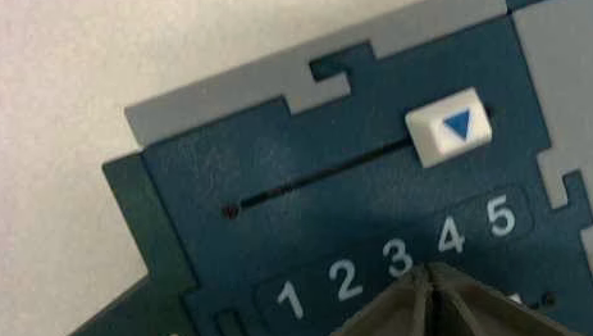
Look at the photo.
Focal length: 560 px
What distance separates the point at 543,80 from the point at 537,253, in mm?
I get 47 millimetres.
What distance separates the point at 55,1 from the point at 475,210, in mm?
I get 178 millimetres.
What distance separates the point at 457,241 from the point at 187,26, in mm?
I get 141 millimetres.
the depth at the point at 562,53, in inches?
About 5.4 inches from the camera.
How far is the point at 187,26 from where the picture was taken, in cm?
Depth: 22.8 centimetres.
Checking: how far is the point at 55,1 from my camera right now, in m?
Roughly 0.229 metres from the viewpoint.
